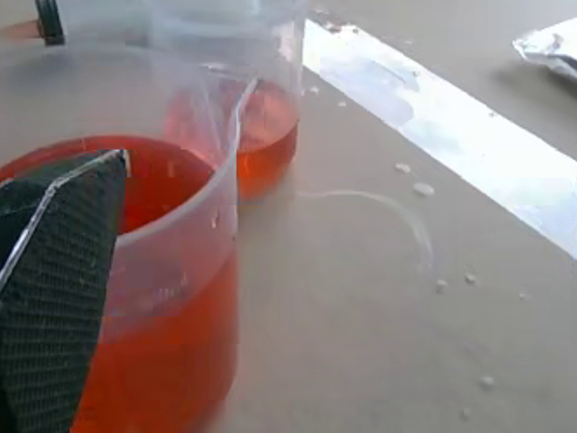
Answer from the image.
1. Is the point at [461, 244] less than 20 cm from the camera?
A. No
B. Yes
A
